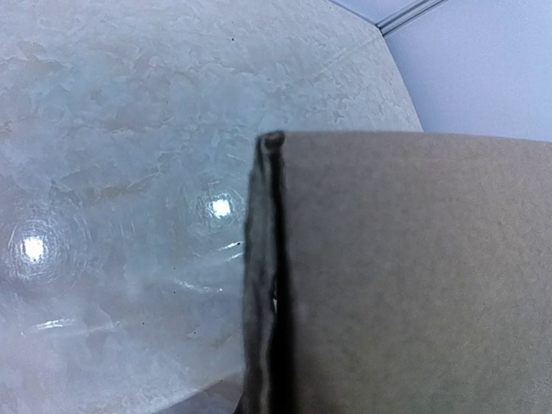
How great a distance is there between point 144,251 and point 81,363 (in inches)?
3.50

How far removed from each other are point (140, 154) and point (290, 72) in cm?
21.6

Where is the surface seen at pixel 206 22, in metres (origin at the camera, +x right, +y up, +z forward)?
(-0.074, 0.195, 0.276)

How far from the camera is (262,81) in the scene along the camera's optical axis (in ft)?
1.006

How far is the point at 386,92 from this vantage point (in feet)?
1.688

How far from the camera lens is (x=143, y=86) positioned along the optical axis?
0.218 meters

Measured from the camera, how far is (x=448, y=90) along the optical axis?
1.958ft

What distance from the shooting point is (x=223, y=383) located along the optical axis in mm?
204

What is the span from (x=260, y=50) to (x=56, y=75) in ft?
0.730

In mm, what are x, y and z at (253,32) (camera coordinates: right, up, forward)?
(-28, 206, 318)

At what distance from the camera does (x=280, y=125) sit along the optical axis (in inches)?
12.07

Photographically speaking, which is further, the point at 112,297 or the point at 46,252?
the point at 112,297

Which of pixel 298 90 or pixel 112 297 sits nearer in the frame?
pixel 112 297

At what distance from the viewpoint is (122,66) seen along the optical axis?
0.208 m

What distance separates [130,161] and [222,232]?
8.9 centimetres

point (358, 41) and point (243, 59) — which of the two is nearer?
point (243, 59)

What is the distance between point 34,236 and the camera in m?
0.147

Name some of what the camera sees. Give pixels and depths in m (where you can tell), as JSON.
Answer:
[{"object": "box", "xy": [414, 276]}, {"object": "glossy worktop", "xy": [129, 129], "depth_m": 0.204}]
